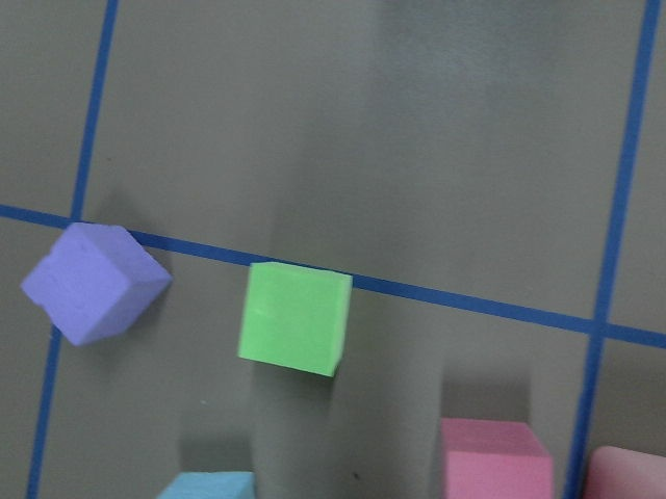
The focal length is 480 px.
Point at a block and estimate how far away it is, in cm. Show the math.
Pixel: (96, 281)
Opposite edges: (52, 322), (135, 240)
Span in the image = √((135 − 52)² + (322 − 240)²) = 117 px
Real span ≈ 8.1 cm
Depth = focal length × real span / span in the image = 480 × 8.1 / 117 = 33.2 cm
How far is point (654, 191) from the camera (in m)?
0.330
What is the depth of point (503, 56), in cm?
34.4
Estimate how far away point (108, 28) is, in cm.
38.4
